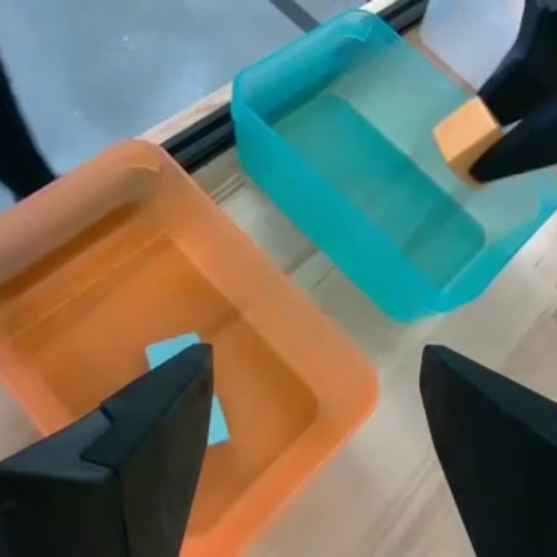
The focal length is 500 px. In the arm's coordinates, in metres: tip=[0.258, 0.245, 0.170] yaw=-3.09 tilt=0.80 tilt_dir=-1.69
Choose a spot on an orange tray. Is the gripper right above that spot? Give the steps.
Orange tray: at (140, 331)
Where the gripper would land: (245, 457)
Gap right in the picture ≈ -0.064 m
Gap up in the picture ≈ 0.068 m
Picture right, in the arm's axes = (cos(yaw), sin(yaw)) = (cos(-3.09), sin(-3.09)) = (-0.999, -0.052)
Picture up, in the arm's axes = (-sin(yaw), cos(yaw)) = (0.052, -0.999)
Move = gap right × picture right + gap up × picture up = -0.064 × (-0.999, -0.052) + 0.068 × (0.052, -0.999) = (0.067, -0.065) m
Goal = tip + move = (0.258, 0.245) + (0.067, -0.065) = (0.325, 0.180) m
Distance to move = √(0.067² + (-0.065)²) = 0.093 m
Lined up (within 0.02 m)? 0.093 ≥ 0.02, so no
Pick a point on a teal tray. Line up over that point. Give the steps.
Teal tray: at (393, 186)
Where the gripper would land: (245, 457)
Gap right in the picture ≈ 0.102 m
Gap up in the picture ≈ 0.186 m
Picture right, in the arm's axes = (cos(yaw), sin(yaw)) = (cos(-3.09), sin(-3.09)) = (-0.999, -0.052)
Picture up, in the arm's axes = (-sin(yaw), cos(yaw)) = (0.052, -0.999)
Move = gap right × picture right + gap up × picture up = 0.102 × (-0.999, -0.052) + 0.186 × (0.052, -0.999) = (-0.092, -0.191) m
Goal = tip + move = (0.258, 0.245) + (-0.092, -0.191) = (0.166, 0.054) m
Distance to move = √((-0.092)² + (-0.191)²) = 0.212 m
Lined up to begin with (within 0.02 m)? 0.212 ≥ 0.02, so no
